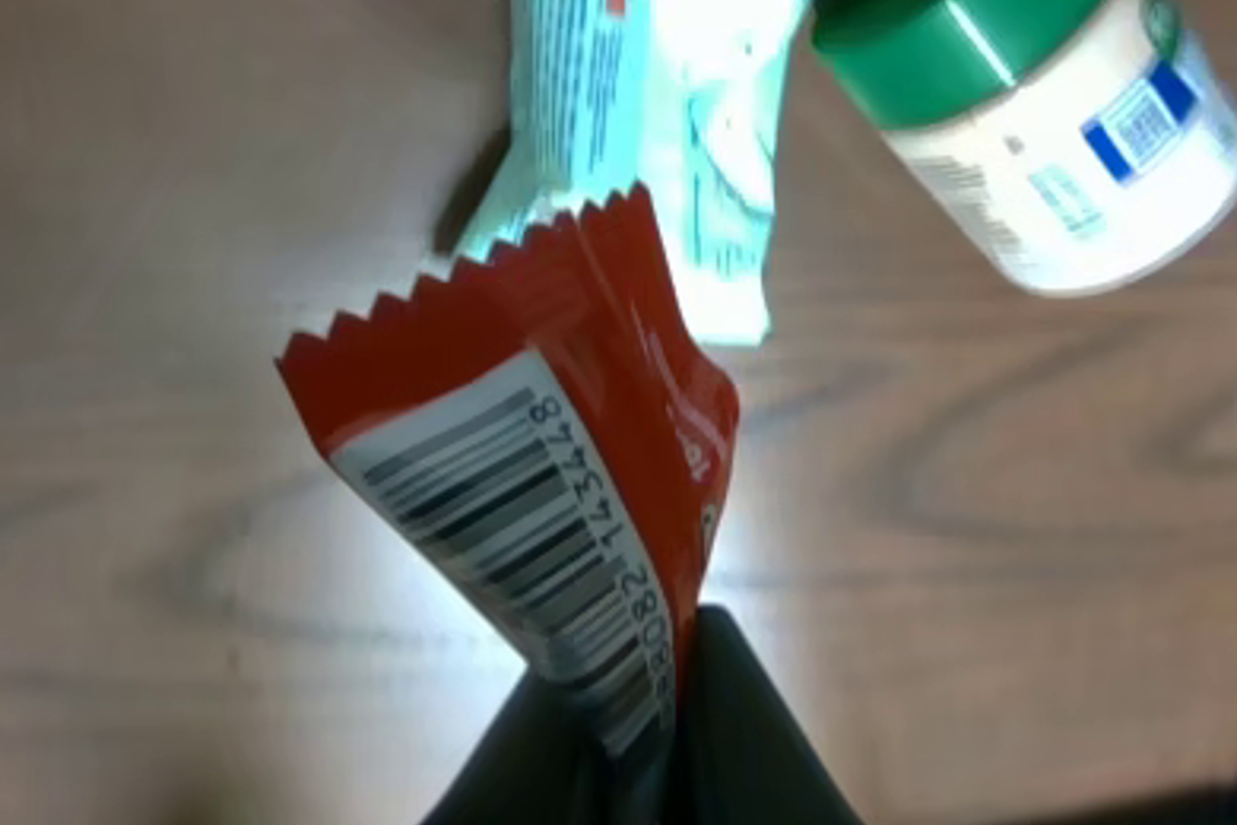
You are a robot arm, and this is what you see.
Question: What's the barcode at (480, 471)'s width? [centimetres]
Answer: 1.2

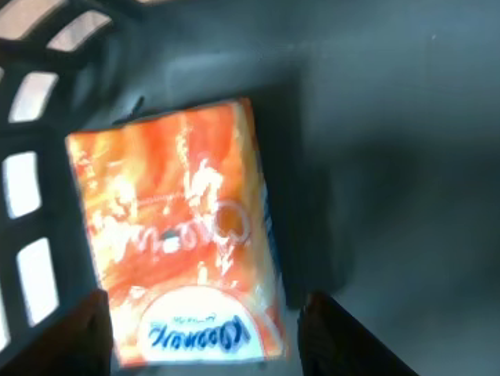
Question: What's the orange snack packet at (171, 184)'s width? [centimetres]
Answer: 5.0

